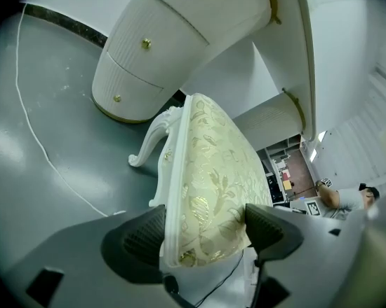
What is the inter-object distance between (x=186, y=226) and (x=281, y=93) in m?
0.760

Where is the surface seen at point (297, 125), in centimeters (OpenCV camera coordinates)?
(60.3, -16.7, 43.8)

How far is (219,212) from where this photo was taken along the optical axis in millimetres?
82

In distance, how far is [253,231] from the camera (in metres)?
0.072

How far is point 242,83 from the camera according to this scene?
2.296 feet

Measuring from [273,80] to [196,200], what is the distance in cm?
102.5

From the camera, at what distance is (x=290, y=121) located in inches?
17.50

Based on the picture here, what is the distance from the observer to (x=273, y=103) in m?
0.477

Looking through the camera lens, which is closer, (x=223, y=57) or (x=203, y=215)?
(x=203, y=215)

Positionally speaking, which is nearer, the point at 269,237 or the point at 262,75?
the point at 269,237

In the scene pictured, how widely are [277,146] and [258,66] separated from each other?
107.0 centimetres

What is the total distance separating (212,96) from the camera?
0.836 meters

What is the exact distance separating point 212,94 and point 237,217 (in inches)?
36.93

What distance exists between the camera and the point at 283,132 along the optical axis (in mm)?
505

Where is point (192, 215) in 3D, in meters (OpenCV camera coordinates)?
(-0.001, 0.047, 0.075)

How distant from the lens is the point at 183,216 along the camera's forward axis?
0.239 feet
